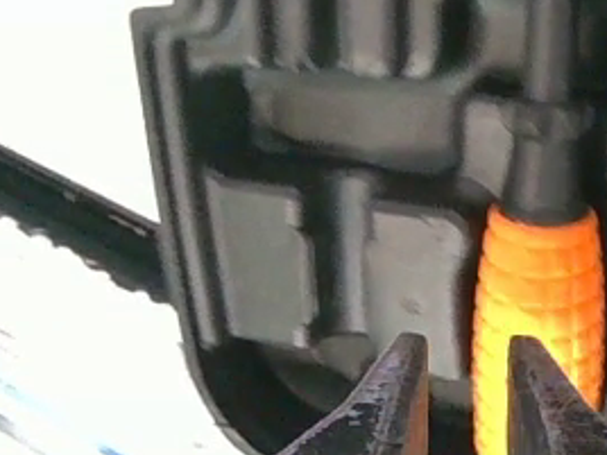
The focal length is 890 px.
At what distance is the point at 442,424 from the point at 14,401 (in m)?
0.162

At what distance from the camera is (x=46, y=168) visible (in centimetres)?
26.7

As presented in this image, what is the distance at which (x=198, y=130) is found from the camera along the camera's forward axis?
0.201 m

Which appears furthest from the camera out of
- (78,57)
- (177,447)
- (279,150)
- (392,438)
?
(177,447)

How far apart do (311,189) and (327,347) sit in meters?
0.046

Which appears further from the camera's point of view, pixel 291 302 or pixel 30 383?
pixel 30 383

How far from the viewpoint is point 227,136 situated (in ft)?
0.672

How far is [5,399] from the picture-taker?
12.12 inches

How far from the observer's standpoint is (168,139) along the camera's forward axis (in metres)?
0.201

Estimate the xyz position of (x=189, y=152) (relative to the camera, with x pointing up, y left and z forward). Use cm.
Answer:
(1.6, 2.4, 20.1)

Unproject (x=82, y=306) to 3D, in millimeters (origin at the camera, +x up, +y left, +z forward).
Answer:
(-23, 63, 275)

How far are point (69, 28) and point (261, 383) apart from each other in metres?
0.105

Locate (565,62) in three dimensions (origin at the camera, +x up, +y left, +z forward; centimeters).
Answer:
(3.0, -4.6, 15.3)

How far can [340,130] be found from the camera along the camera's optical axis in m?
0.200

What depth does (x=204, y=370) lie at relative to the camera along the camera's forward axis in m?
0.216

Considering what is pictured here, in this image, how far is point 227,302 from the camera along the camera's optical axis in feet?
0.698

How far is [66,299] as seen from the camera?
0.278 metres

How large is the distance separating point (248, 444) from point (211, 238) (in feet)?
0.171

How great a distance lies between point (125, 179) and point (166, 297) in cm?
3.4

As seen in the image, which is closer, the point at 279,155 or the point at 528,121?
the point at 528,121

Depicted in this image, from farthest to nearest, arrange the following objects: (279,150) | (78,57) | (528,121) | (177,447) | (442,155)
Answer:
1. (177,447)
2. (78,57)
3. (279,150)
4. (442,155)
5. (528,121)

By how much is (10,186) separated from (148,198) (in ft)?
0.180
